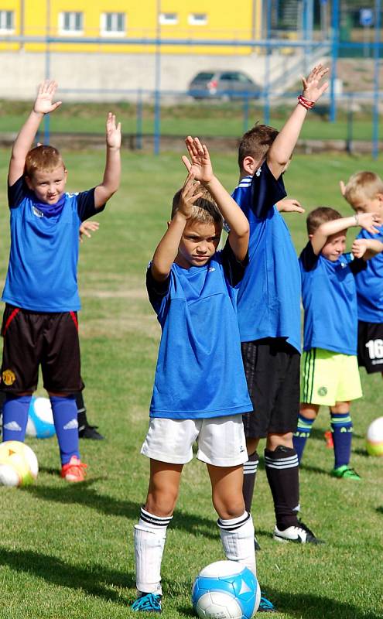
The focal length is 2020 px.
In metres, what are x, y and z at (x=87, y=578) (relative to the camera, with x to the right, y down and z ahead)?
(-0.49, 1.25, 9.37)

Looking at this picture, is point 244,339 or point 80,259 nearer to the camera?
point 244,339

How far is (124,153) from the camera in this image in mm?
58406

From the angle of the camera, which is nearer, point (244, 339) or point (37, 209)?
point (244, 339)

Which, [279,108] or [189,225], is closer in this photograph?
[189,225]

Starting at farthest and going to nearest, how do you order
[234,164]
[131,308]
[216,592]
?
1. [234,164]
2. [131,308]
3. [216,592]

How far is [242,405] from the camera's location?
8.41 meters

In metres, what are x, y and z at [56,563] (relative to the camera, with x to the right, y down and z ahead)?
(-0.66, 1.23, 9.77)

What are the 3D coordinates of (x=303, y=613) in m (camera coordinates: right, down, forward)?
(0.48, 1.31, 8.69)

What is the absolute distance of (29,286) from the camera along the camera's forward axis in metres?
12.5

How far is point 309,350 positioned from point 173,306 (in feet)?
16.2

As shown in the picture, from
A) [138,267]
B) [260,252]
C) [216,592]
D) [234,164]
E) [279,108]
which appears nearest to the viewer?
[216,592]

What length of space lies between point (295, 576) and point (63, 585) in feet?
3.93

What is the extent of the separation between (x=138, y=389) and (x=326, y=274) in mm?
4979

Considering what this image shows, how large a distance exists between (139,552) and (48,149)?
4386 millimetres

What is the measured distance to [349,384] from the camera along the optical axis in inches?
525

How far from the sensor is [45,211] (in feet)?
40.7

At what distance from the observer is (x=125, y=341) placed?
2161 cm

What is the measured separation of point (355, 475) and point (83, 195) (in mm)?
2722

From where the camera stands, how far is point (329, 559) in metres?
10.3

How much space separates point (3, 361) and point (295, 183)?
36763 millimetres

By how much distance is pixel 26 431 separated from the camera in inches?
586

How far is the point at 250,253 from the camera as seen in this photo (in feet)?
32.7
